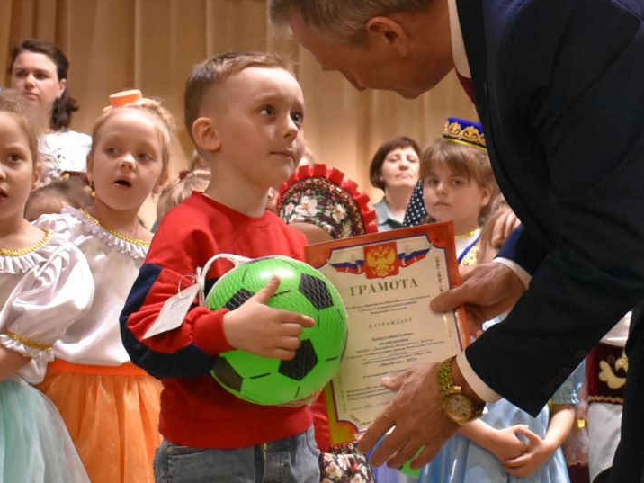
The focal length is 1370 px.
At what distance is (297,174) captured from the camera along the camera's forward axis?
2.95 m

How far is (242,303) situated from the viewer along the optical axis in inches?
77.9

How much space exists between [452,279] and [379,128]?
4.99m

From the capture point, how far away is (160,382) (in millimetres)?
3096

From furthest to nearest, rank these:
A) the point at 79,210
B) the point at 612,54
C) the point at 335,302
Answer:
the point at 79,210, the point at 335,302, the point at 612,54

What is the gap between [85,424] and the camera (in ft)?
9.56

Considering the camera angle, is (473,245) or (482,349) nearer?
(482,349)

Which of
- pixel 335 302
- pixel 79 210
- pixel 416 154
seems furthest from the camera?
pixel 416 154

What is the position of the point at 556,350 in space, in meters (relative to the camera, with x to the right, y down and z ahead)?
(0.27, 0.13, 1.59)

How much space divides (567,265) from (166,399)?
849 millimetres

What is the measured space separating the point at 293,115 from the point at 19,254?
2.32ft

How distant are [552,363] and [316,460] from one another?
0.76 metres

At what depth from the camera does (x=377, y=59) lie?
1742 millimetres

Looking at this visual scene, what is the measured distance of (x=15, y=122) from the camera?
8.90ft

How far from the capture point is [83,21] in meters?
6.36

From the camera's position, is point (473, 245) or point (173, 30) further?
point (173, 30)

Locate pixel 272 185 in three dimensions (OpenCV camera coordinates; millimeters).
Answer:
(-82, -94, 2325)

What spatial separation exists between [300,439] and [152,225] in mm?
1607

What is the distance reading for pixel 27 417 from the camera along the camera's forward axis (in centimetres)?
263

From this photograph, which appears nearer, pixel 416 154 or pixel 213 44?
pixel 416 154

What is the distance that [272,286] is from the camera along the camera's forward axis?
1952 mm

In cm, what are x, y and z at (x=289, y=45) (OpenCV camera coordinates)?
(-16, -97, 680)

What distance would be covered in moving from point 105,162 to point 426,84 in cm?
131
